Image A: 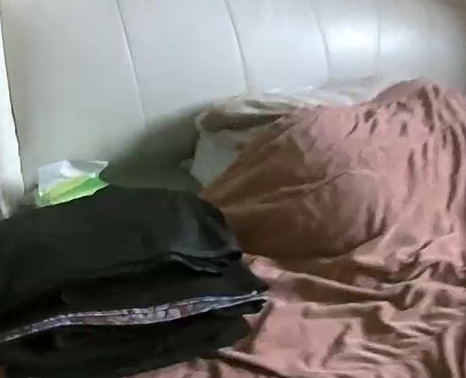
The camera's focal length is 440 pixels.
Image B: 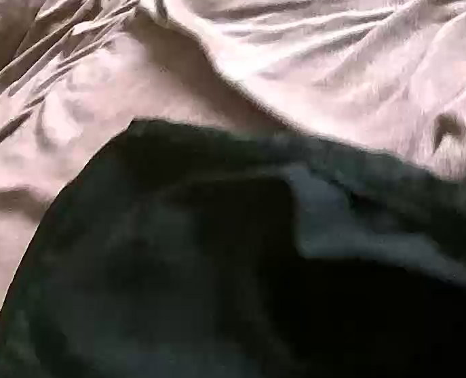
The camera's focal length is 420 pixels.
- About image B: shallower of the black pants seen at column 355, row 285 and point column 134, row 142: the black pants seen at column 355, row 285
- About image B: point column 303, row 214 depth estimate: 5.1 inches
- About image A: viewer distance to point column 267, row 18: 37.0 inches
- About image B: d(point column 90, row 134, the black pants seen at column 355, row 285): 8.4 inches
